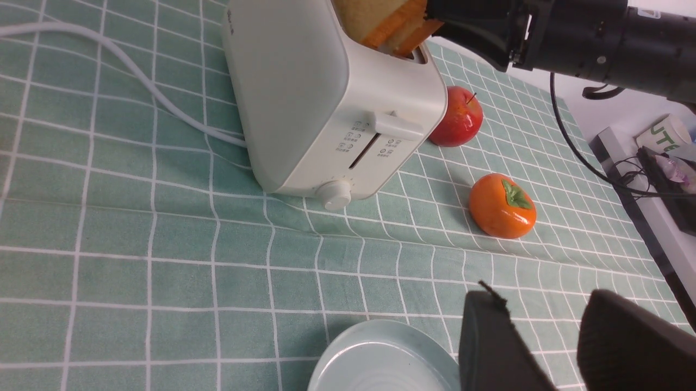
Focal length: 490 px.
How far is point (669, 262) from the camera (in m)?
1.059
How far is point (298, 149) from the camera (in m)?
0.392
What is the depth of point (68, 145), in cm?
35.9
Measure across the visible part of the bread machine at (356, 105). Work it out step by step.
Actual size ≈ 18.6 cm
Edges: (237, 105), (446, 105)
Size in the image = 446 - 237 = 209 px
